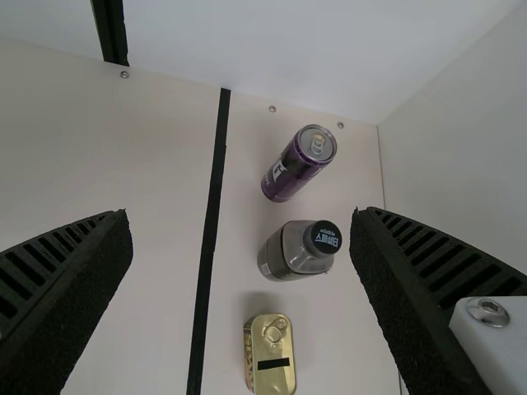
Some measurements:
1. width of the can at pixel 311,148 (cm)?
5.2 centimetres
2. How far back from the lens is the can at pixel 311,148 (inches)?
15.9 inches
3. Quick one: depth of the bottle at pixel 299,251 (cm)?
36.5 centimetres
